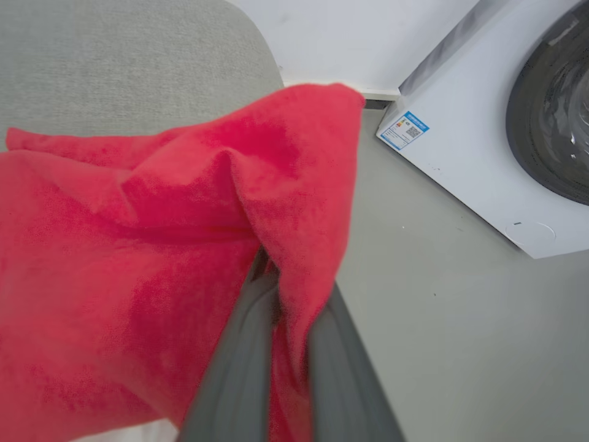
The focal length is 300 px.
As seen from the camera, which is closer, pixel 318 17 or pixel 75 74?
pixel 75 74

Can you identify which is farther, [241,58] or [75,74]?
[241,58]

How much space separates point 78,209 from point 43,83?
0.423 feet

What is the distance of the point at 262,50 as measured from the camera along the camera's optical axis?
33.0cm

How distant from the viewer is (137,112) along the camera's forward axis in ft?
0.738

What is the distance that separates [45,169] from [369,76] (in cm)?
74.9

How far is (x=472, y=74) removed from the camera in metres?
0.592

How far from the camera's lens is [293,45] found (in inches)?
23.72

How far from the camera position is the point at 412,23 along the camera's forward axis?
2.035ft

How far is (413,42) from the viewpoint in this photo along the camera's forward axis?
66.9cm

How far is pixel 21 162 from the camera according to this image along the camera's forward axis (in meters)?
0.154

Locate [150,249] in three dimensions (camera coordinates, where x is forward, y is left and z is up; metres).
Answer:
(0.138, 0.067, -0.013)

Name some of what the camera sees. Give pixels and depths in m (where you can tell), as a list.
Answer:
- garment (98, 245): 0.146 m
- white washing machine (540, 123): 0.558 m
- grey floor (479, 337)

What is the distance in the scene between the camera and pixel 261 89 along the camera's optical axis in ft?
0.973

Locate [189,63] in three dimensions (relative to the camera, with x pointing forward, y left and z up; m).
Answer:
(0.265, 0.094, 0.142)

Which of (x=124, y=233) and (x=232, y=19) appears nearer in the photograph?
(x=124, y=233)

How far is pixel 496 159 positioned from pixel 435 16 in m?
0.337

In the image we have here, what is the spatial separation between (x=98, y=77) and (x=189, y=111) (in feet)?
0.233
